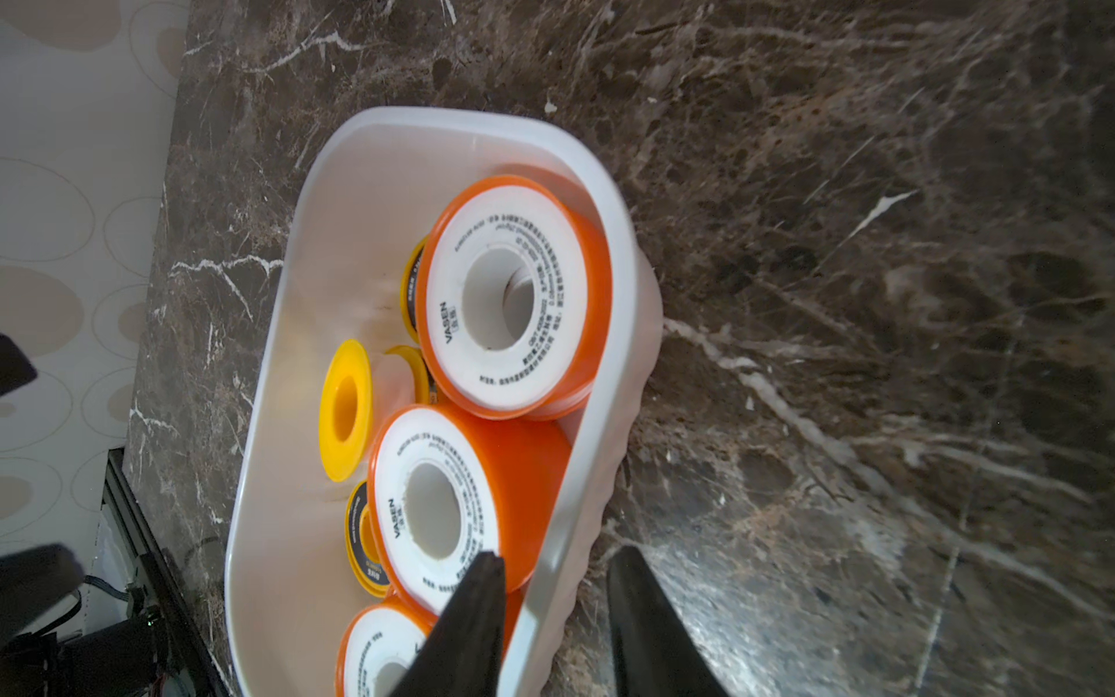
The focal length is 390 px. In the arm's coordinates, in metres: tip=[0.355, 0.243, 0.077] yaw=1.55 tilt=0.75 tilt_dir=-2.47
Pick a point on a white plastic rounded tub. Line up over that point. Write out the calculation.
White plastic rounded tub: pixel (337, 254)
Going straight down, the gripper lands at: (558, 568)
Error right in the image: about -0.126 m
Error up in the image: about 0.096 m
Image right, in the arm's axes = (cos(yaw), sin(yaw)) = (cos(1.55), sin(1.55)) = (0.021, 1.000)
Image up, in the arm's axes = (-sin(yaw), cos(yaw)) = (-1.000, 0.021)
Move = error right * image right + error up * image up = -0.126 * (0.021, 1.000) + 0.096 * (-1.000, 0.021) = (-0.099, -0.124) m
Goal = tip + move = (0.355, 0.243) + (-0.099, -0.124) = (0.256, 0.119) m
Distance to move = sqrt((-0.099)^2 + (-0.124)^2) = 0.159 m
Lined up already (within 0.02 m)? 0.159 >= 0.02, so no
